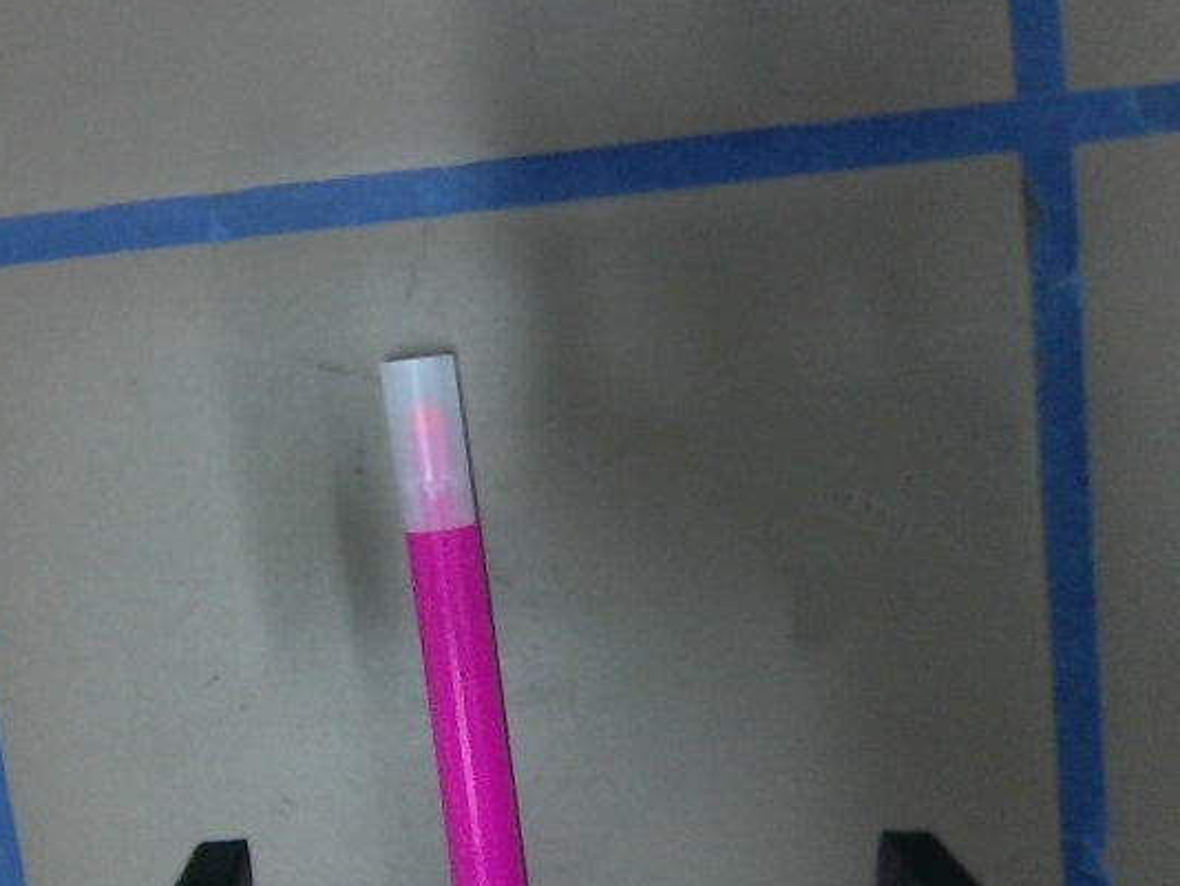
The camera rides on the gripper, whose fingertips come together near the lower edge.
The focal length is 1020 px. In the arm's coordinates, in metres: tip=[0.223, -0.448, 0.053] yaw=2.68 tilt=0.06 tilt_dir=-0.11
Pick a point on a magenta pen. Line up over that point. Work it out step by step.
Magenta pen: pixel (467, 732)
Where the gripper would land: (553, 738)
Gap right in the image ≈ -0.017 m
Gap up in the image ≈ 0.003 m
Image right, in the arm's axes = (cos(yaw), sin(yaw)) = (cos(2.68), sin(2.68)) = (-0.895, 0.445)
Image up, in the arm's axes = (-sin(yaw), cos(yaw)) = (-0.445, -0.895)
Move = gap right × image right + gap up × image up = -0.017 × (-0.895, 0.445) + 0.003 × (-0.445, -0.895) = (0.014, -0.010) m
New position = tip + move = (0.223, -0.448) + (0.014, -0.010) = (0.237, -0.458) m
Distance to move = √(0.014² + (-0.010)²) = 0.017 m
Lined up before the move (within 0.02 m)? 0.017 < 0.02, so yes
